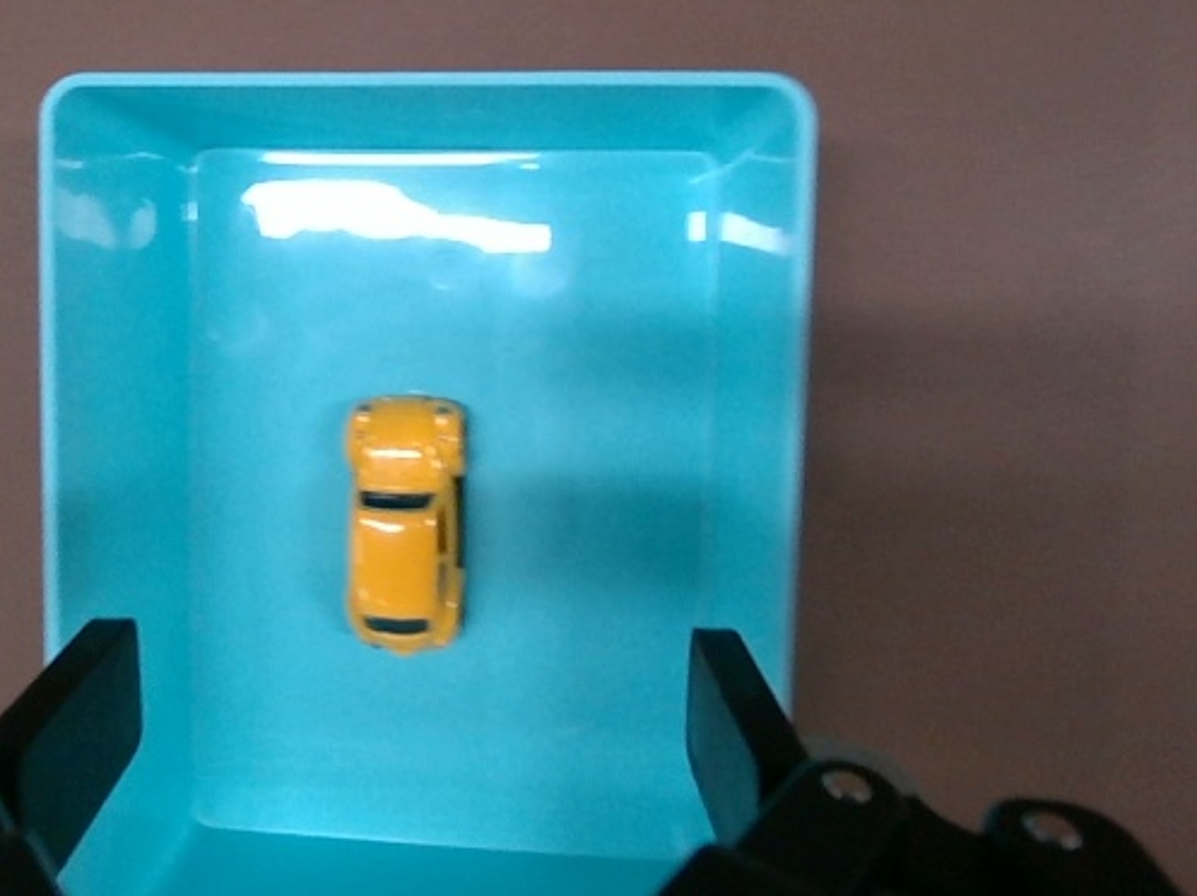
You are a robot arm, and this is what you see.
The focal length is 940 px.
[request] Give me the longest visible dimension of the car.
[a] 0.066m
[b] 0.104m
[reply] b
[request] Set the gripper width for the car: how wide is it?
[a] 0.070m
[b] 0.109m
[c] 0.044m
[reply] c
